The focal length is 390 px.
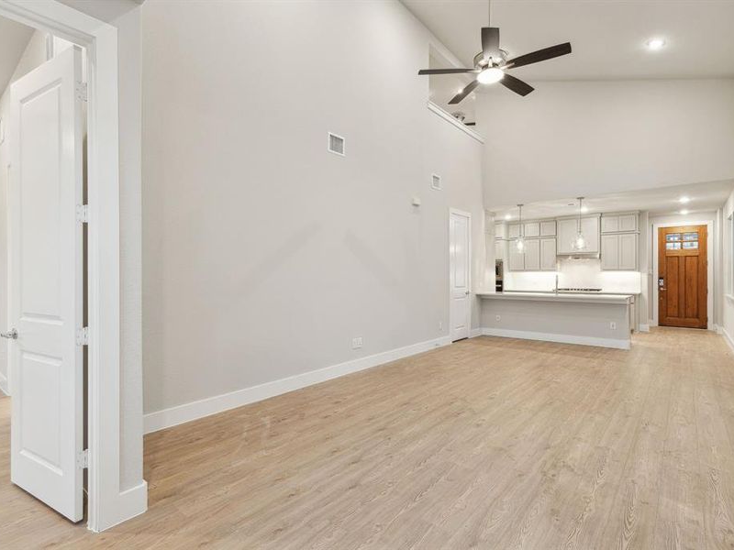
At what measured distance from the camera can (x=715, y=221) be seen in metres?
8.87

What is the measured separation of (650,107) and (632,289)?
431 centimetres

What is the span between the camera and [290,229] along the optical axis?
4.16 m

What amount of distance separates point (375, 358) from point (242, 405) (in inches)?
82.5

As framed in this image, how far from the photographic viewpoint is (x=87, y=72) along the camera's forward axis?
1.96 metres

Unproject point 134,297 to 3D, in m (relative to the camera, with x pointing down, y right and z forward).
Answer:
(0.12, -1.22, 2.07)

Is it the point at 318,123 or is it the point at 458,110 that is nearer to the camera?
the point at 318,123

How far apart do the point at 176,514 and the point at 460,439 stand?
193 centimetres

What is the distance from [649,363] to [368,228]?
14.5ft

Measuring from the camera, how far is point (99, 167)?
1.91 metres

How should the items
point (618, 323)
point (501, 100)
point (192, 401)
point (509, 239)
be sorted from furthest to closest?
point (509, 239), point (501, 100), point (618, 323), point (192, 401)

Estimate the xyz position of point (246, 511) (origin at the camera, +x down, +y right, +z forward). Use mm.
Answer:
(1241, -630, 2062)

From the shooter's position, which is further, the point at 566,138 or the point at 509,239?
the point at 509,239

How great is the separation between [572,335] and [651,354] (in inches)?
48.4

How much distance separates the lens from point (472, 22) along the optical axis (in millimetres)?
6031

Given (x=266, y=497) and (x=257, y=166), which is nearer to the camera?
(x=266, y=497)

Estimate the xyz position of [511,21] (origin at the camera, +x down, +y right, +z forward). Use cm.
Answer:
(-359, 205, 552)

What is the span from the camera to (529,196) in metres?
7.67

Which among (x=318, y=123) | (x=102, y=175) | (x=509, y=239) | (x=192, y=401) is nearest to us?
(x=102, y=175)

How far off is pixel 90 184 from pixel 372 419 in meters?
2.64

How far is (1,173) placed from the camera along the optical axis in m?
4.42

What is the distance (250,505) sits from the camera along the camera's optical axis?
212 centimetres

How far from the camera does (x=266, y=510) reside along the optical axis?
2080 millimetres
